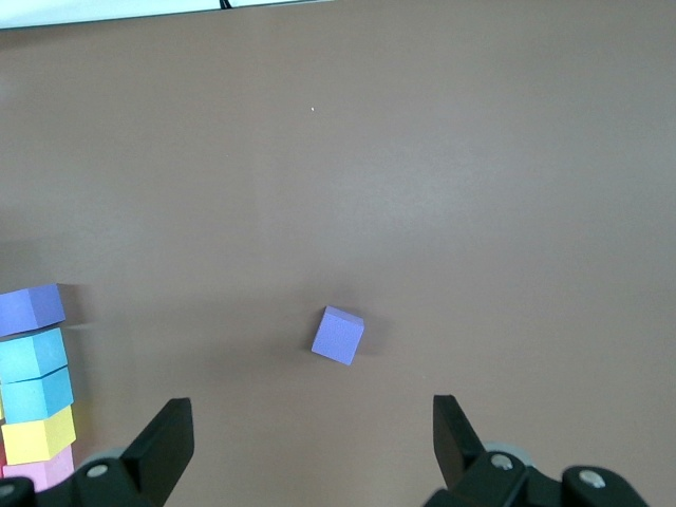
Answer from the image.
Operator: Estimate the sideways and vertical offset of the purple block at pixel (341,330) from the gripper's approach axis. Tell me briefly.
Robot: Shift 1.6cm to the right and 9.6cm down.
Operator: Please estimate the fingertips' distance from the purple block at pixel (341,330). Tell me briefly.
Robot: 42.4cm, roughly.
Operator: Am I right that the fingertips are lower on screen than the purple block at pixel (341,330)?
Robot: Yes.
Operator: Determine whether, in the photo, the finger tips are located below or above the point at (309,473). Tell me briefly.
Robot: In the photo, the finger tips are above the point at (309,473).
